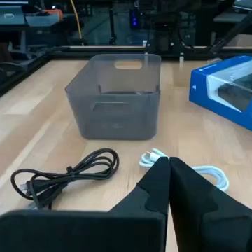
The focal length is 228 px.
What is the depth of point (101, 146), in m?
0.35
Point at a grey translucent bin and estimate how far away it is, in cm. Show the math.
Pixel: (113, 98)
Opposite edges: (67, 95), (159, 97)
Size in pixels = √((159 − 67)² + (97 − 95)²) = 92 px
True size ≈ 13.1 cm
Distance = focal length × true size ÷ size in pixels = 228 × 13.1 ÷ 92 = 32.5 cm
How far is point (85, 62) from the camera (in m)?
0.71
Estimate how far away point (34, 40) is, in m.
2.77
